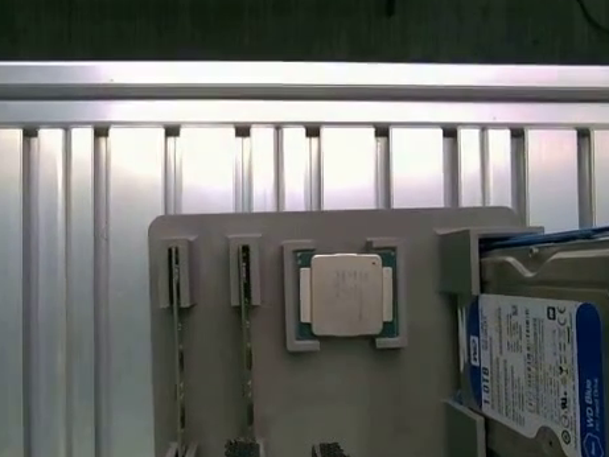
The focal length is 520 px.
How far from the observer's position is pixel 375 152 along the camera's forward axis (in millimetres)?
308

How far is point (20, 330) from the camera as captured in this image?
0.27 m

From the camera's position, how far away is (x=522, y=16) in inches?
50.20

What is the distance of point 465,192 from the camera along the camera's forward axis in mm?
310

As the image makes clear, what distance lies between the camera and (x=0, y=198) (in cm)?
28.1

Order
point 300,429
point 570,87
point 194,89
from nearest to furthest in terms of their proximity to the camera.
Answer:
point 300,429 → point 194,89 → point 570,87

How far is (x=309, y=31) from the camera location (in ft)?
3.94

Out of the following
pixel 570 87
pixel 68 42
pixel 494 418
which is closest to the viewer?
pixel 494 418

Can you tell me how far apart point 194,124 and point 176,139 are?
0.54 inches

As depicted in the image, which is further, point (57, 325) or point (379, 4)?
point (379, 4)

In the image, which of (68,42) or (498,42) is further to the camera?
(498,42)

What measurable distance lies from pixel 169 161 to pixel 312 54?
0.97m

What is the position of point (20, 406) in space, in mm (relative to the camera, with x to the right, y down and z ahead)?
(-158, 99, 270)

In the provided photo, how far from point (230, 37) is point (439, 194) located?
98.5cm

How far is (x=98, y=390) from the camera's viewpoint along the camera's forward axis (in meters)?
0.28

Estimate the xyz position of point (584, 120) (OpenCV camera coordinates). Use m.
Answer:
(0.164, -0.063, 0.323)

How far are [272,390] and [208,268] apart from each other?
75mm

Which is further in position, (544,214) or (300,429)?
(544,214)

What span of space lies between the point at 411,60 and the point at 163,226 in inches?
41.88

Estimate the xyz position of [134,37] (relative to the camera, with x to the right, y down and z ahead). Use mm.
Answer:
(-376, -420, 1141)

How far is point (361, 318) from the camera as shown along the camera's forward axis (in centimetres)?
27.4

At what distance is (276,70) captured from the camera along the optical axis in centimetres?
30.5

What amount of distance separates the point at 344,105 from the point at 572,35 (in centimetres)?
120.5
